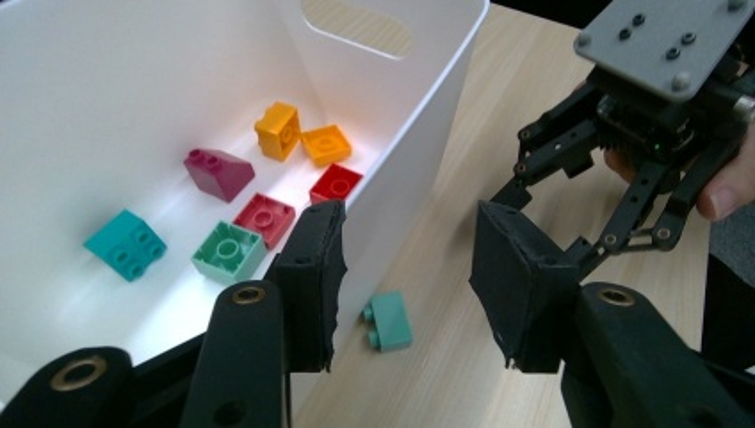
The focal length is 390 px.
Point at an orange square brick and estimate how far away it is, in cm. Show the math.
Location: (323, 139)
Opposite edges: (307, 151), (346, 139)
Apparent size = sqrt((346 - 307)^2 + (151 - 139)^2) = 41 px
Physical size ≈ 3.3 cm
Depth = focal length * physical size / apparent size = 390 * 3.3 / 41 = 31.4 cm
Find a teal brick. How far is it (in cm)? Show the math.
Location: (383, 312)
Opposite edges: (380, 294), (393, 347)
Apparent size = sqrt((393 - 380)^2 + (347 - 294)^2) = 55 px
Physical size ≈ 3.2 cm
Depth = focal length * physical size / apparent size = 390 * 3.2 / 55 = 22.7 cm
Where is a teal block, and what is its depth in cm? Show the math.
Location: (228, 255)
Opposite edges: (216, 281), (242, 228)
Apparent size = sqrt((242 - 216)^2 + (281 - 228)^2) = 59 px
Physical size ≈ 3.6 cm
Depth = focal length * physical size / apparent size = 390 * 3.6 / 59 = 23.8 cm
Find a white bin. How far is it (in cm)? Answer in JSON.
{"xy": [139, 81], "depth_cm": 23.1}
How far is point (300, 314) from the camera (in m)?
0.08
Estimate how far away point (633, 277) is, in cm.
26.7
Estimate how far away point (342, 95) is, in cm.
30.2
